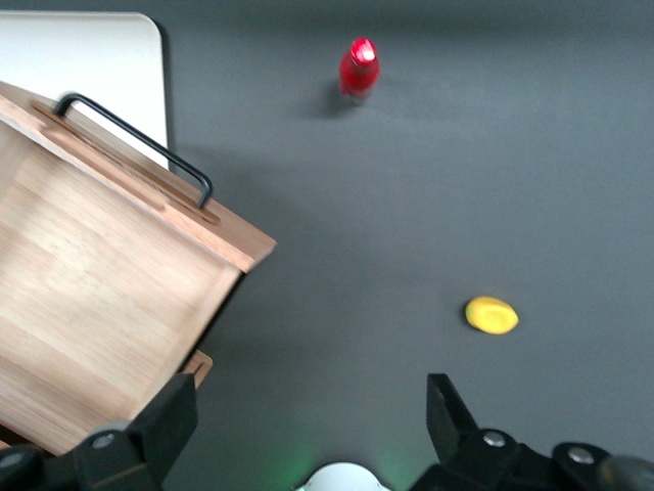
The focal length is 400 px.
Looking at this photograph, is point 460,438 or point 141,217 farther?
point 141,217

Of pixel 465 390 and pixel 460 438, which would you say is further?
pixel 465 390

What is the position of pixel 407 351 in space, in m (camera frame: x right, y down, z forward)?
(0.133, 0.187, 0.696)

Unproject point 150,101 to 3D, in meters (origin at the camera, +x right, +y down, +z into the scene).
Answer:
(-0.289, -0.229, 0.622)

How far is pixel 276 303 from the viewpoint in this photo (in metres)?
0.681

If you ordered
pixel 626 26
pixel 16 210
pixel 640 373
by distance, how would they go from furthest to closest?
1. pixel 640 373
2. pixel 626 26
3. pixel 16 210

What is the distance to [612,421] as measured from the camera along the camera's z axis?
0.718 meters

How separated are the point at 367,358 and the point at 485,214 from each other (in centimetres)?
32.1

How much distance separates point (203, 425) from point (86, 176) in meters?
0.499

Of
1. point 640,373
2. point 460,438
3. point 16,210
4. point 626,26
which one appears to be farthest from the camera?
point 640,373

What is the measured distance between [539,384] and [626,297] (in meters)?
0.214

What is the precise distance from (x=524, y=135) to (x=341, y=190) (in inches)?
12.11

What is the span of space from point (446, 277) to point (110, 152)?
524 mm

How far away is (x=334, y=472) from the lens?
70.4cm

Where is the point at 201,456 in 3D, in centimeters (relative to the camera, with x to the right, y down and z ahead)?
(-24.5, 39.6, 73.4)

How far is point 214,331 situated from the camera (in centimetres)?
69.1

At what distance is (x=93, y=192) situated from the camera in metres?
0.443

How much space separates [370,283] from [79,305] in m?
0.422

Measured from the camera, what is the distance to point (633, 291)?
0.675 m

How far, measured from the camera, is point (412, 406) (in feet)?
2.343

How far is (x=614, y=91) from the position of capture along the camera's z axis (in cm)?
61.8

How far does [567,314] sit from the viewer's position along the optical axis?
682 millimetres
